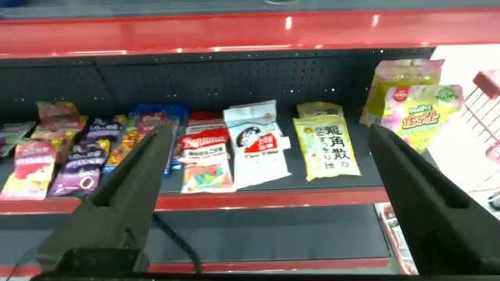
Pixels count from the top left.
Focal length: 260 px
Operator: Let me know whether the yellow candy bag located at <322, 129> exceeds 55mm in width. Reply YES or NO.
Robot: YES
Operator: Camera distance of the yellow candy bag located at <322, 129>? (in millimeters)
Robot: The camera is 688mm from the yellow candy bag located at <322, 129>.
